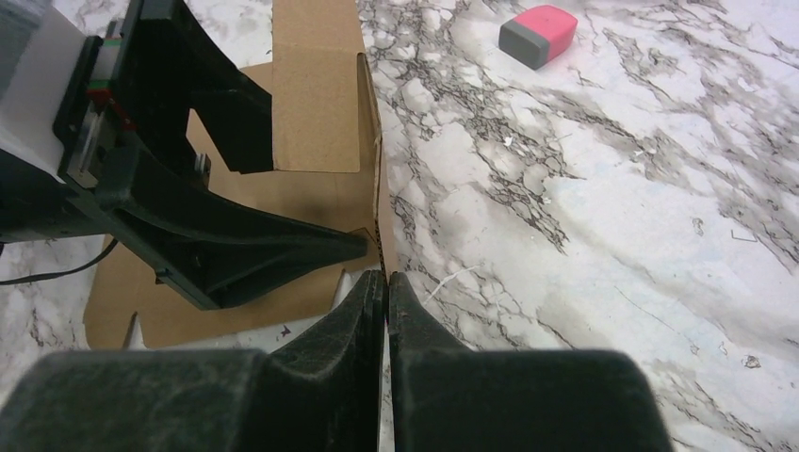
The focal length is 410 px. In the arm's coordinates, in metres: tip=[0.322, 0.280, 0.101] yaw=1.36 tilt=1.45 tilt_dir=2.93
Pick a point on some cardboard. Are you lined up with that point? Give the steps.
Cardboard: at (325, 190)
Spot straight below the gripper: (405, 350)
Offset right in the image ≈ -0.053 m
Offset up in the image ≈ 0.109 m
Image right, in the arm's axes = (cos(yaw), sin(yaw)) = (cos(1.36), sin(1.36)) = (0.209, 0.978)
Image up, in the arm's axes = (-sin(yaw), cos(yaw)) = (-0.978, 0.209)
Move = offset right * image right + offset up * image up = -0.053 * (0.209, 0.978) + 0.109 * (-0.978, 0.209) = (-0.118, -0.029) m
Goal = tip + move = (0.322, 0.280) + (-0.118, -0.029) = (0.204, 0.251) m
Length of the move = sqrt((-0.118)^2 + (-0.029)^2) = 0.122 m
Lined up (within 0.02 m)? 0.122 >= 0.02, so no
